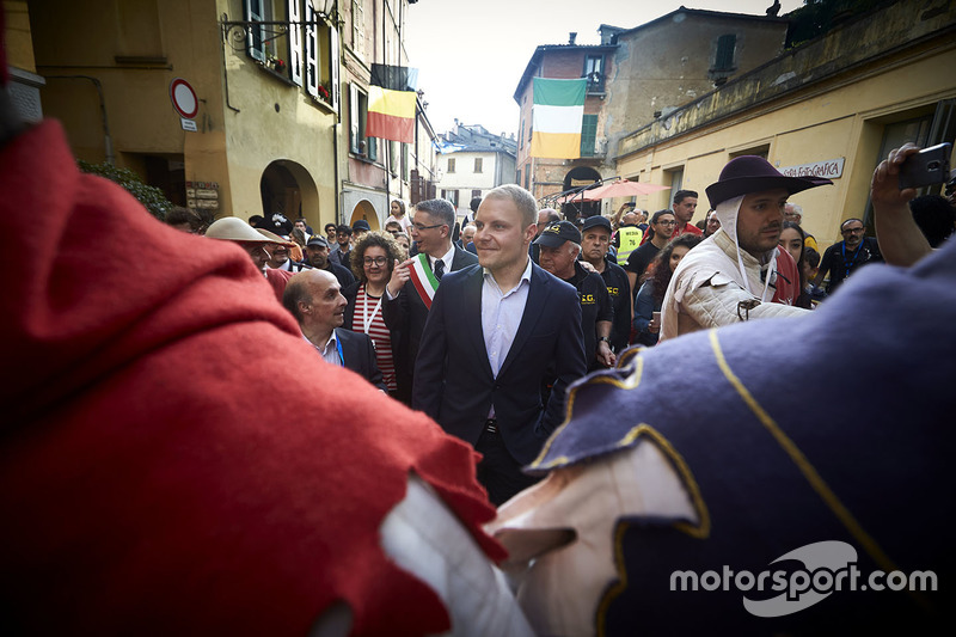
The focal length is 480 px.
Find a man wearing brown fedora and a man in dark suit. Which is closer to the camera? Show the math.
Man wearing brown fedora: pixel (737, 253), depth ≈ 137.8 cm
Man in dark suit: pixel (501, 347), depth ≈ 157.8 cm
Depths: 137.8 < 157.8
Answer: man wearing brown fedora
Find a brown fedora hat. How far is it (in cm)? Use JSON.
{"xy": [755, 179], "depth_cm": 134.6}
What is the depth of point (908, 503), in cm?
50.4
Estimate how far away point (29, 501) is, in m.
0.473
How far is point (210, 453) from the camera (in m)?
0.489
